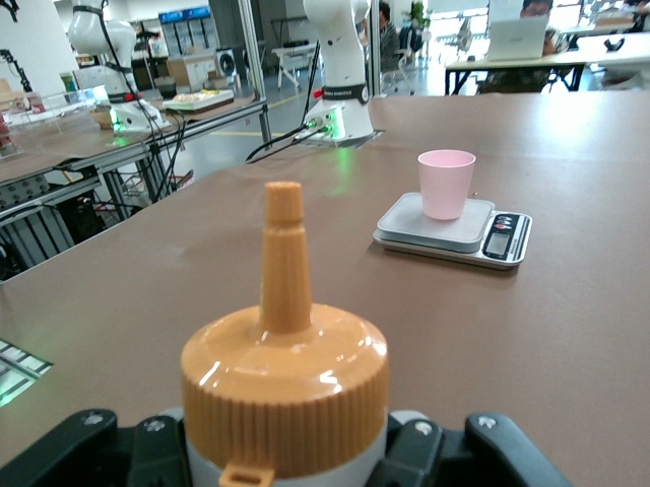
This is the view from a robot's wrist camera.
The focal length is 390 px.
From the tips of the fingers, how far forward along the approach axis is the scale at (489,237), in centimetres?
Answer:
37.9 cm
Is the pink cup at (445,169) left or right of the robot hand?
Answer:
right
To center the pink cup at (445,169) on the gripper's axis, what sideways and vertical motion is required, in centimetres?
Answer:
16.7 cm to the right / 11.7 cm up
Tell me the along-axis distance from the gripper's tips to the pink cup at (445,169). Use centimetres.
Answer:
36.0 cm
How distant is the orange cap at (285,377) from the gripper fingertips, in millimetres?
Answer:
88 mm
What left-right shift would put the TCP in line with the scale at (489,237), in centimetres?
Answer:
23.6 cm to the right
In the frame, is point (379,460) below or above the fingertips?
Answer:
below
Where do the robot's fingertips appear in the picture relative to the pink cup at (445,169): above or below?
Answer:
below
